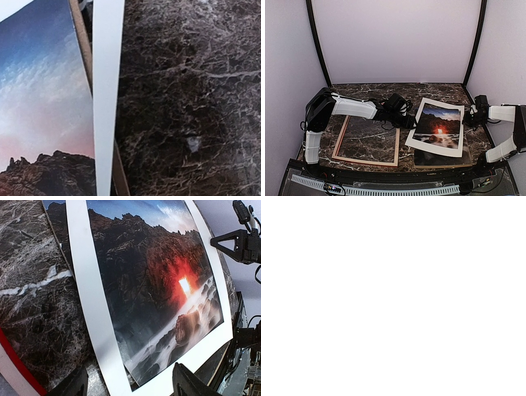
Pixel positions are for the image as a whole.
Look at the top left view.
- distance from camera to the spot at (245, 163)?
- 101 mm
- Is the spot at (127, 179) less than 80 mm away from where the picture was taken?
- No
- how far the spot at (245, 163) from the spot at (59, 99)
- 106 mm
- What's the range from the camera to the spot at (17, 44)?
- 129 mm
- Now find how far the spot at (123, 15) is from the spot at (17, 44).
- 71 mm
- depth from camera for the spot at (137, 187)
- 112 mm
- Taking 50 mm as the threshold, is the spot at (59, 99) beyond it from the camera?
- Yes
